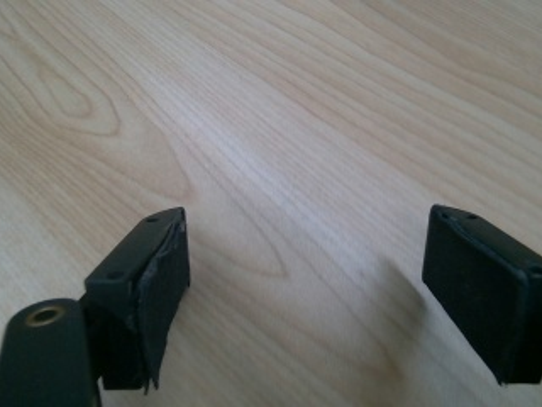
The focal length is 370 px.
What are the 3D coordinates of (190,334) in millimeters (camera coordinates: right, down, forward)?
(-22, 36, 100)

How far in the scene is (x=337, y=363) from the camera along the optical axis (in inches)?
3.88

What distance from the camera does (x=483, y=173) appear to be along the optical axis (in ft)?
0.430

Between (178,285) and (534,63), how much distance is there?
0.583 feet

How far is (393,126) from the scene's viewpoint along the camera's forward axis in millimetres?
139

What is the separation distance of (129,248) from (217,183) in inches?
2.07

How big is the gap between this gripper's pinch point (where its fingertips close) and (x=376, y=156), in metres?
0.042

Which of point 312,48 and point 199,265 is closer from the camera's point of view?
point 199,265

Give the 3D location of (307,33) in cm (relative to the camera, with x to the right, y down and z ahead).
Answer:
(1.6, -7.5, 16.1)

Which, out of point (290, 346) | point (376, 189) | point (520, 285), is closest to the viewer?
point (520, 285)

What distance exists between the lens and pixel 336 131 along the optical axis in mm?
136

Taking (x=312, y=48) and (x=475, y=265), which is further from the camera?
(x=312, y=48)

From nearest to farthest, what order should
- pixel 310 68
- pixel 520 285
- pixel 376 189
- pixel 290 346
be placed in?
pixel 520 285
pixel 290 346
pixel 376 189
pixel 310 68

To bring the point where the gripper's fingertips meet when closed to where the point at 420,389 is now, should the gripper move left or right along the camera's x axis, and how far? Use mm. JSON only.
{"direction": "right", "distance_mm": 29}

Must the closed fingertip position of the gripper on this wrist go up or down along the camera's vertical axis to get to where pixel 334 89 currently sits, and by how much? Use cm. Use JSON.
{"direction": "up", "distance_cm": 5.4}

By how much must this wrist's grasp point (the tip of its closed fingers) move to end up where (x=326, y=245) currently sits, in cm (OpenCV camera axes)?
(0.7, 0.4, 0.2)

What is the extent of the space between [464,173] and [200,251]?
0.316ft

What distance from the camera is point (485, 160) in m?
0.134

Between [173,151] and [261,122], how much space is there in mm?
33

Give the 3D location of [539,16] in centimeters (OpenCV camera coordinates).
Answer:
(13.2, -9.2, 17.8)

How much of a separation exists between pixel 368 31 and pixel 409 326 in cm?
12.7

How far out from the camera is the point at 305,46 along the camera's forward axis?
156 mm

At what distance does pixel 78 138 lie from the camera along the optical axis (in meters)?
0.127

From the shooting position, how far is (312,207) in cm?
12.0

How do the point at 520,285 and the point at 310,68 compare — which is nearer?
the point at 520,285

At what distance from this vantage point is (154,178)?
12.2 cm

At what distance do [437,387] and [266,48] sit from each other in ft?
0.447
